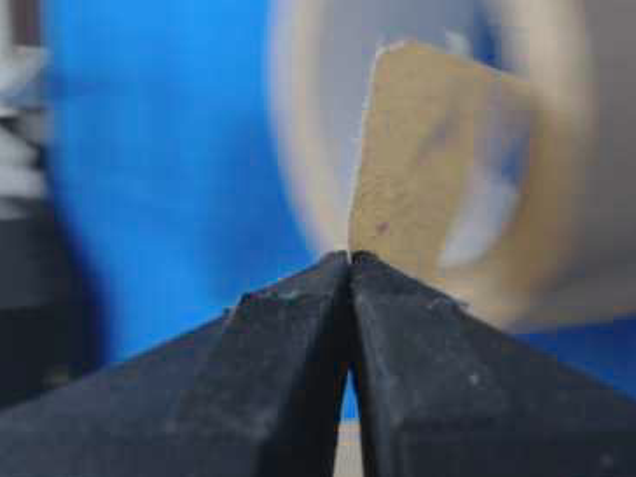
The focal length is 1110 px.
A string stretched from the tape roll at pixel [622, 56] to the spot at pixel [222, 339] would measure 4.8 inches.
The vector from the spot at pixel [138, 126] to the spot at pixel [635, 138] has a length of 12.7 inches.
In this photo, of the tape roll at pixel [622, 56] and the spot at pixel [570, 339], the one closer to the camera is the tape roll at pixel [622, 56].
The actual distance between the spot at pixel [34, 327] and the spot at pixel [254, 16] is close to 10.1 inches.
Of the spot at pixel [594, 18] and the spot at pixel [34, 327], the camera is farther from the spot at pixel [34, 327].
